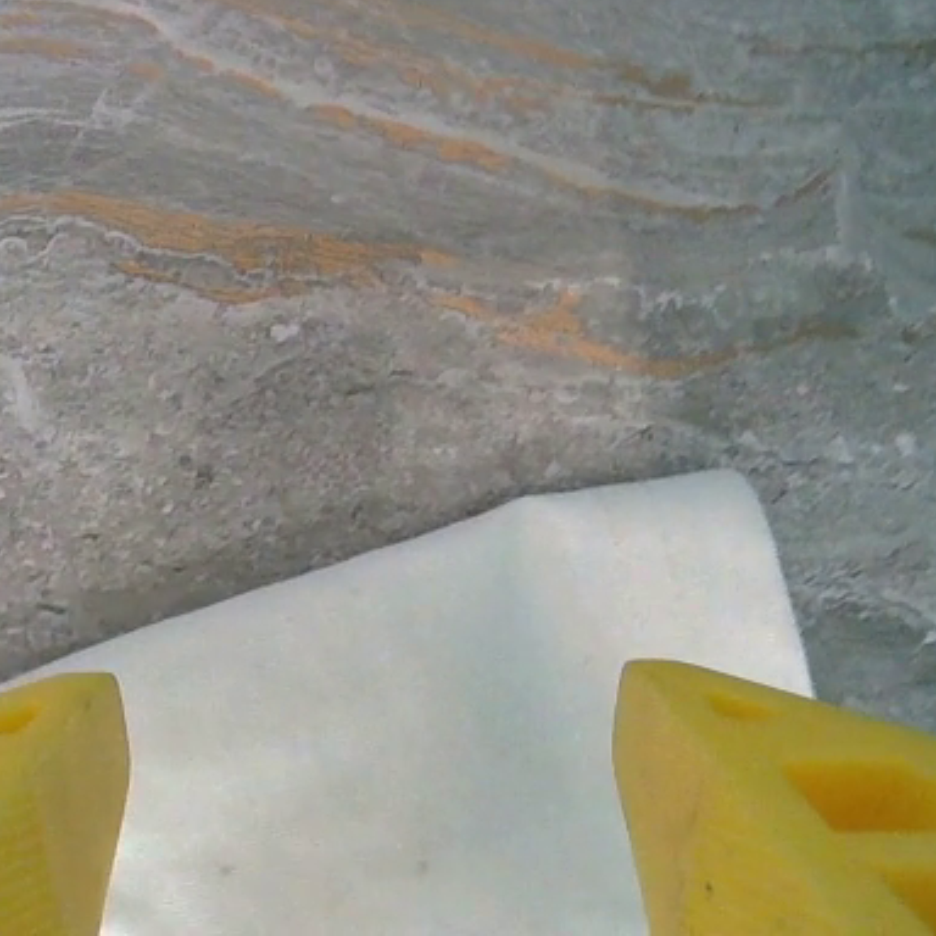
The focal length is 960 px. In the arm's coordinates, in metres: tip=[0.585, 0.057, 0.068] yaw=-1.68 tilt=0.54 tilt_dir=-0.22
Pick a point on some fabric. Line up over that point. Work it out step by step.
Fabric: pixel (371, 739)
Spot straight below the gripper: (351, 630)
Offset right in the picture ~ 0.003 m
Offset up in the picture ~ -0.017 m
Picture right, in the arm's axes = (cos(yaw), sin(yaw)) = (cos(-1.68), sin(-1.68)) = (-0.109, -0.994)
Picture up, in the arm's axes = (-sin(yaw), cos(yaw)) = (0.994, -0.109)
Move = offset right * picture right + offset up * picture up = 0.003 * (-0.109, -0.994) + (-0.017) * (0.994, -0.109) = (-0.017, -0.001) m
New position = tip + move = (0.585, 0.057) + (-0.017, -0.001) = (0.568, 0.056) m
Length of the move = sqrt((-0.017)**2 + (-0.001)**2) = 0.017 m
Already lined up (within 0.02 m)? 0.017 < 0.02, so yes
